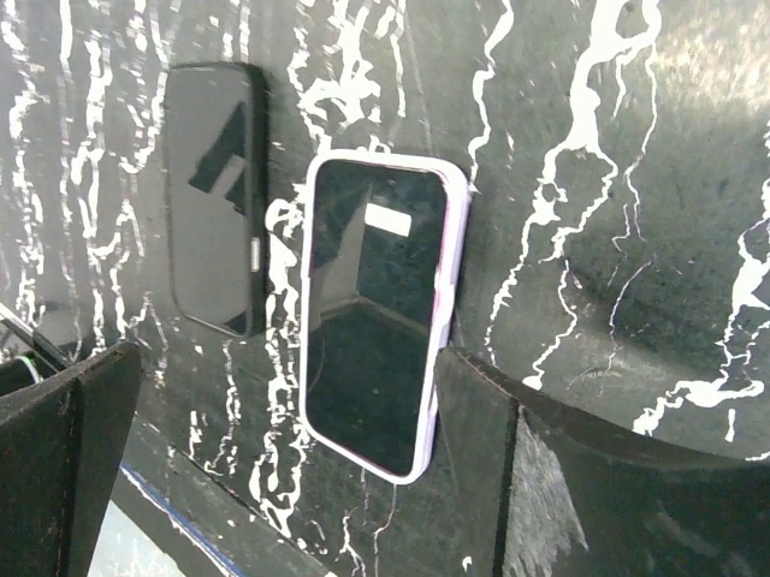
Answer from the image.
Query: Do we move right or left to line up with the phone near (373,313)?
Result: Right
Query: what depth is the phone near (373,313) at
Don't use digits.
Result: Nine inches
